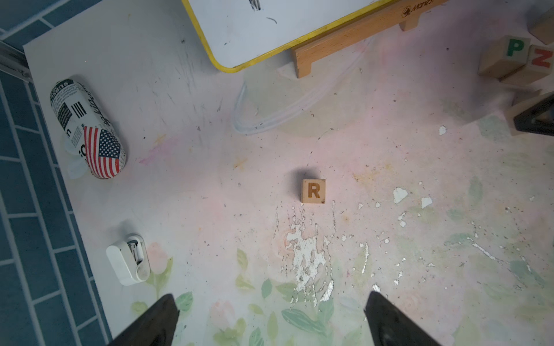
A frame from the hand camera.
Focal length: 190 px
Question: If the end effector travels 400 mm straight along where it's pointed, does it stop short of the wooden stand at (401, 12)? (Y/N)
Answer: N

Question: Which direction and how far sideways to align the fingertips with the wooden block at (312, 185)?
Answer: 54 mm right

Question: From the fingertips, how far forward (along the gripper axis) is the wooden block at (312, 185)?
Answer: 162 mm

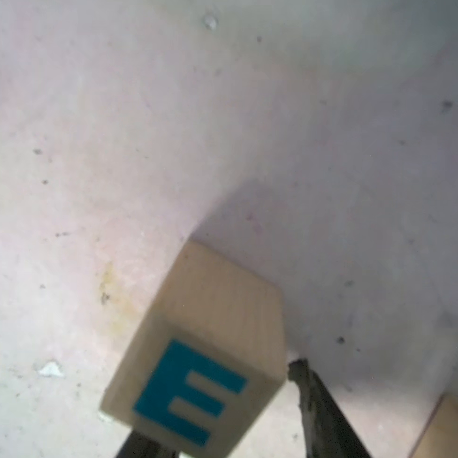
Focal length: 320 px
Question: Which direction and how far sideways to align the fingertips with the wooden block at (200, 375)?
Answer: 6 mm left

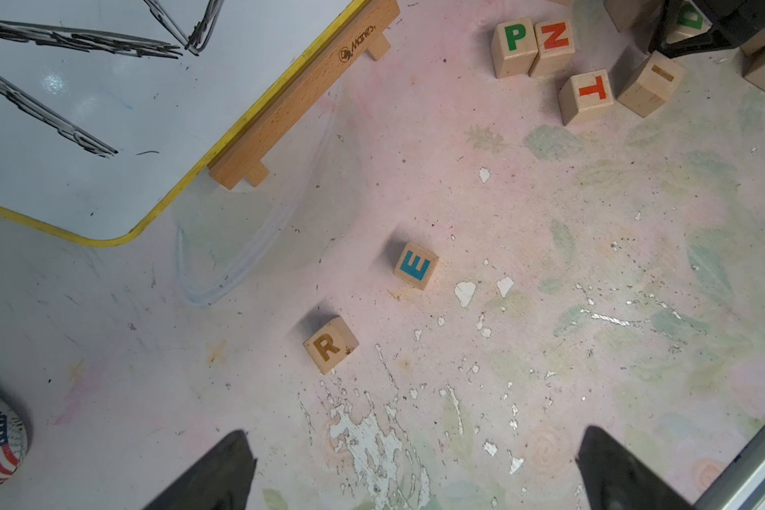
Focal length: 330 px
Question: Which direction and how far sideways to align the fingertips with the wooden stand at (233, 164)?
Answer: 136 mm left

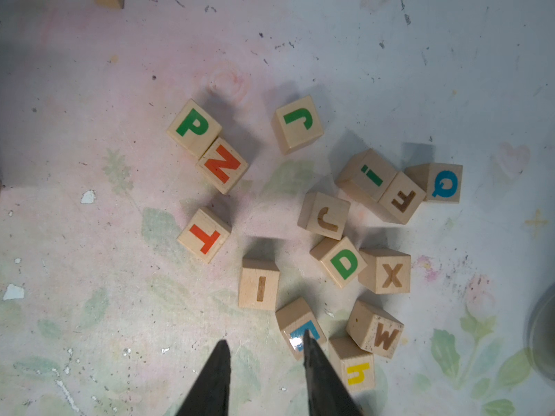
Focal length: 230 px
Question: Which direction and how far sideways to align the fingertips with the green letter at (344, 253)?
Answer: 66 mm right

